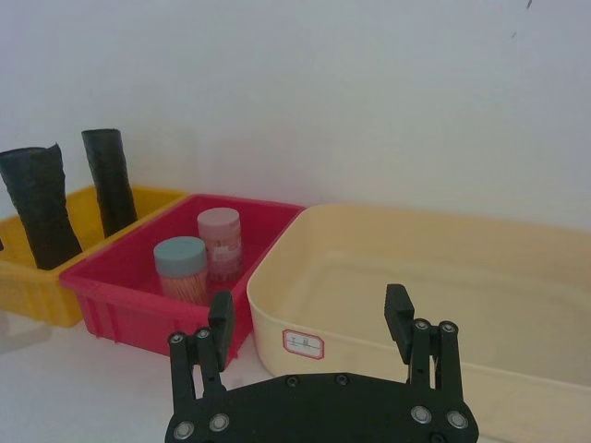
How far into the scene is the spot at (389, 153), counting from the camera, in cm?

about 45.5 cm

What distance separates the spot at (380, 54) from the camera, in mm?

about 410 mm

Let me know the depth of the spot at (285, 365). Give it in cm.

about 28.5 cm

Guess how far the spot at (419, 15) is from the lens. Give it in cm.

about 38.0 cm

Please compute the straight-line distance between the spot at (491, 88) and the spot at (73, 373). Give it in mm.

about 498 mm

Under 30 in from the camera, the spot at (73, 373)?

yes

